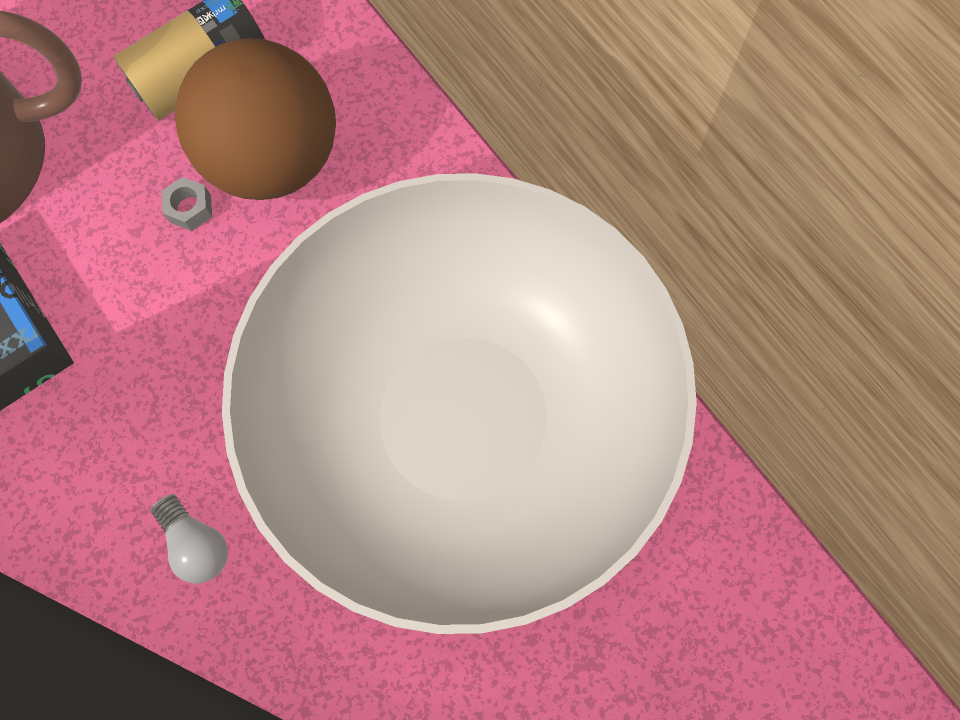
the nut near (180, 194) vs point (691, 427) nearer	Point (691, 427).
point (676, 473) vs the battery near (180, 48) nearer	Point (676, 473).
the bulb near (190, 542) vs point (868, 522) nearer	The bulb near (190, 542).
point (630, 542) vs the bowl near (459, 403) nearer	Point (630, 542).
point (881, 525) vs point (452, 494) nearer	Point (452, 494).
